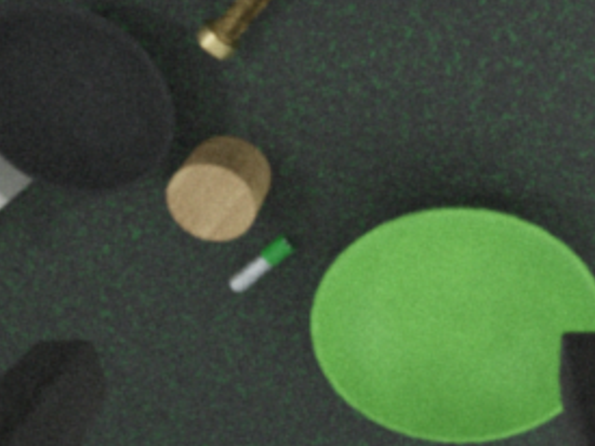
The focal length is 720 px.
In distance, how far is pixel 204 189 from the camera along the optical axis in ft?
1.196

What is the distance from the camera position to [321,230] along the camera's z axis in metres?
0.402

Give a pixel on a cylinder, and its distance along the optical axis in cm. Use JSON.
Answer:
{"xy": [219, 189], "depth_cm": 36.3}

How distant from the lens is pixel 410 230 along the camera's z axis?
0.376 meters

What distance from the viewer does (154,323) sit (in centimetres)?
46.0

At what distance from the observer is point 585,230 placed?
1.209ft

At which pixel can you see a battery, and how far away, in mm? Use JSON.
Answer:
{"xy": [262, 263], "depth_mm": 408}
